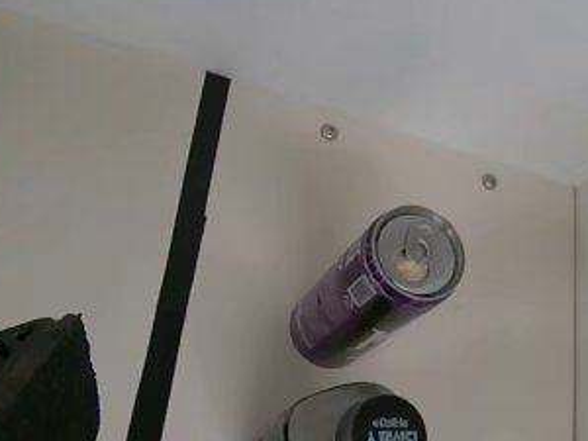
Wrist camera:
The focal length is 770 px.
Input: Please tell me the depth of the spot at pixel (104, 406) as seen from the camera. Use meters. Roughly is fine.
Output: Approximately 0.48 meters.
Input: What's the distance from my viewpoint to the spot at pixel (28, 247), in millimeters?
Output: The camera is 503 millimeters from the spot at pixel (28, 247).
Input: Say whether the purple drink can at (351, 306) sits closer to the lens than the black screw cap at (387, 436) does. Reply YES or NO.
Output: NO
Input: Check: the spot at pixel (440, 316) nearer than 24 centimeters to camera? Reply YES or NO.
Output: NO
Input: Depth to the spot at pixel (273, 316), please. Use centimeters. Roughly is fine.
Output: Around 53 centimeters.
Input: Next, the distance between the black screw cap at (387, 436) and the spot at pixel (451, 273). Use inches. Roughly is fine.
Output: Around 4 inches.
